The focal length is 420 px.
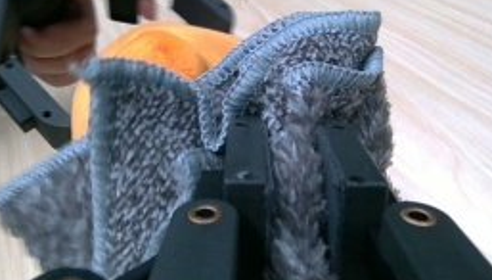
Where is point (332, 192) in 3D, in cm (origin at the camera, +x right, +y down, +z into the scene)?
(1.6, 1.0, 7.9)

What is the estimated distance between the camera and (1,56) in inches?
6.34

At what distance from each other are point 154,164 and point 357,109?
0.164ft

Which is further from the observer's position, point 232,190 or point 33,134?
point 33,134

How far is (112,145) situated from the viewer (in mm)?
92

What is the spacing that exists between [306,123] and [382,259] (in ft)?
0.107

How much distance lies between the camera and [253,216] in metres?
0.074

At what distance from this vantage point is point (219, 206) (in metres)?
0.071

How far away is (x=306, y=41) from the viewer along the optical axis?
97 mm

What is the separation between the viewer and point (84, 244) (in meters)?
0.117

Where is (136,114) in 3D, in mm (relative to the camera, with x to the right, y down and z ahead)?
(-24, -6, 92)

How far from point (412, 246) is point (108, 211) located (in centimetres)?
6.4

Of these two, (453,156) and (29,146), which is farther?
(29,146)

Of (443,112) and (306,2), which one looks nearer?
(443,112)

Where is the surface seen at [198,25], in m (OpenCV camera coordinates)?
(-0.025, -0.059, 0.211)

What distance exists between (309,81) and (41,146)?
0.273 m

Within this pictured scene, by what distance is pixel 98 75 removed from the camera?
87mm

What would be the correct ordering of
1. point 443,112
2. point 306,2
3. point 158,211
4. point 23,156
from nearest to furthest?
point 158,211, point 443,112, point 23,156, point 306,2

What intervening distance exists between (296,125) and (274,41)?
0.071ft

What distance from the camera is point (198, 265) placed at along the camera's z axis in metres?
0.058

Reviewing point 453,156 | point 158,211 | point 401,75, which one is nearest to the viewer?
point 158,211

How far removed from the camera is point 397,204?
74mm
